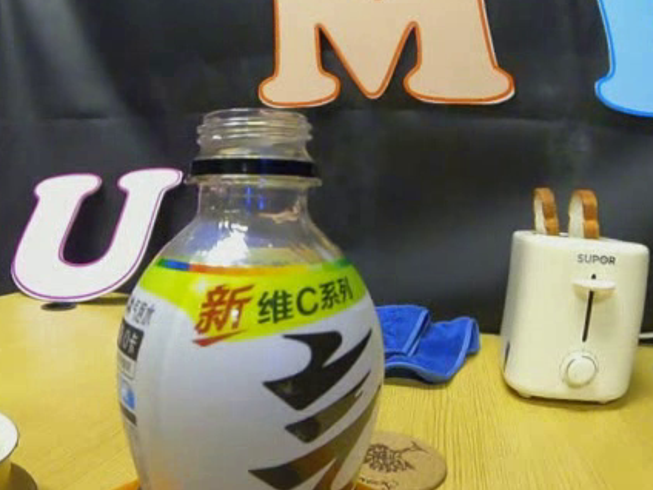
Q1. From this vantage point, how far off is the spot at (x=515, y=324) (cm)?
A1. 47.1 cm

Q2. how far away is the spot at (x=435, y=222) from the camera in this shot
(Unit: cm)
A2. 70.6 cm

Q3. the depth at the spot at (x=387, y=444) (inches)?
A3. 13.7 in

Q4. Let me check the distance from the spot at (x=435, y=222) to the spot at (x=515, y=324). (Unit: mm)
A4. 269 mm

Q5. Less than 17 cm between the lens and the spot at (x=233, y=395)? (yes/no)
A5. Yes

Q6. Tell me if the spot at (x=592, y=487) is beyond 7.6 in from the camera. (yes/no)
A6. Yes

